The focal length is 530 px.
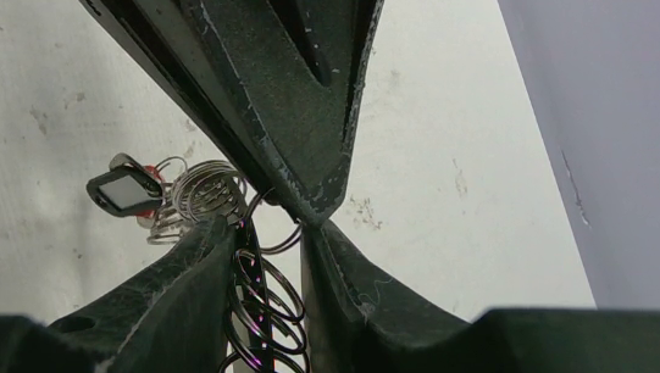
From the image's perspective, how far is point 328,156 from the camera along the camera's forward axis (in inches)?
4.99

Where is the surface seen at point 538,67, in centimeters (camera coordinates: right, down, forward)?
(26.5, -15.3, 69.7)

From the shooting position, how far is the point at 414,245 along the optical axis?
45.2 cm

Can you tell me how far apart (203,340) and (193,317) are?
0.038 feet

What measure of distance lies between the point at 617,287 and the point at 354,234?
1.456 ft

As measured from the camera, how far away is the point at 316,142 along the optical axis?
0.403 ft

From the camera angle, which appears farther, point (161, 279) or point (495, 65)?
point (495, 65)

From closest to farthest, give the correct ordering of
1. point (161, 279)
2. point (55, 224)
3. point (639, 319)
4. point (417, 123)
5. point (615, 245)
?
1. point (639, 319)
2. point (161, 279)
3. point (55, 224)
4. point (417, 123)
5. point (615, 245)

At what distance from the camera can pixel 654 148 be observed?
628 mm

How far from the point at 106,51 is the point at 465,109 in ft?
1.241

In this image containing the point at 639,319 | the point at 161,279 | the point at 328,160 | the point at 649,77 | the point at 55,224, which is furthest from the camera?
the point at 649,77

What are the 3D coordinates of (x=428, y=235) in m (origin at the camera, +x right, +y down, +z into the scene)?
(0.084, 0.042, 0.469)

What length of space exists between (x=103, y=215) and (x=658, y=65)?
1.981 feet

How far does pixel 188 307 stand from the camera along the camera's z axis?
82 mm

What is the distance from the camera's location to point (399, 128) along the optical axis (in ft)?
1.551

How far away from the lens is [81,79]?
0.277 m

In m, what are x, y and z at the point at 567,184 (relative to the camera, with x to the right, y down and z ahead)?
(0.295, -0.003, 0.692)

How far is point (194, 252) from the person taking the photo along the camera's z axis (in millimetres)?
106

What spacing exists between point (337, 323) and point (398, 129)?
1.319 ft

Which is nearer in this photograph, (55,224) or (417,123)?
(55,224)

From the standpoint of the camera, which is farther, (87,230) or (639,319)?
(87,230)

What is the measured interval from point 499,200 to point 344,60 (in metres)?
0.480

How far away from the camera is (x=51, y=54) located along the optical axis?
268mm
